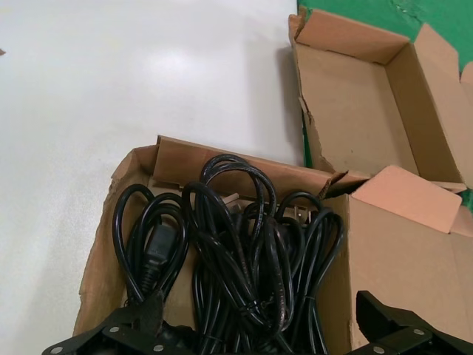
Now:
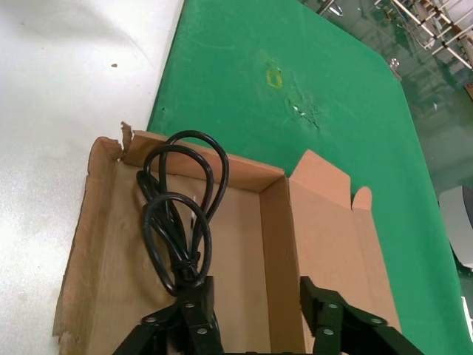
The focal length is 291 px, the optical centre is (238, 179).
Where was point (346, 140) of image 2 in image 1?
[447, 30]
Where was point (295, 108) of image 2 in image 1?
[398, 6]
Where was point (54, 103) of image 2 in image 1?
[241, 10]
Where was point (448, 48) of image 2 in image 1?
out of view
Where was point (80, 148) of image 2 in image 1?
[265, 37]
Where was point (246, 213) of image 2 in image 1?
[379, 78]
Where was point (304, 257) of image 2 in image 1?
[435, 94]
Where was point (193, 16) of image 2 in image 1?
out of view
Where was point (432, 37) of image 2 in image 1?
out of view
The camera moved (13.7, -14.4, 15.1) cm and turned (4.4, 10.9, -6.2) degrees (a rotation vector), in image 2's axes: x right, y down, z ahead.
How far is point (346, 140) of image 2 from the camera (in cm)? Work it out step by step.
Match in image 1: (447, 30)
Lens distortion: small
Without the rotation = (447, 30) rotated by (-4.4, -10.9, 6.2) degrees = (379, 88)
Parallax in y = 88 - 140 = -52 px
Pixels from centre = 88 - 179 = -91 px
Depth = (focal length * move down - pixels from centre * move ahead) / parallax = (291 * (-14.4) - (-91) * 15.1) / (-52) = (-4190.4 - (-1374.1)) / (-52) = -2816.3 / (-52) = 54.2 cm
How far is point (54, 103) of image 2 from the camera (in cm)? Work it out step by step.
Match in image 1: (241, 10)
Lens distortion: small
Without the rotation = (241, 10) rotated by (-4.4, -10.9, 6.2) degrees = (203, 35)
Parallax in x = 203 - 54 = 149 px
Pixels from centre = 203 - 238 = -35 px
Depth = (focal length * move right - pixels from centre * move ahead) / parallax = (291 * 13.7 - (-35) * 15.1) / 149 = (3986.7 - (-528.5)) / 149 = 4515.2 / 149 = 30.3 cm
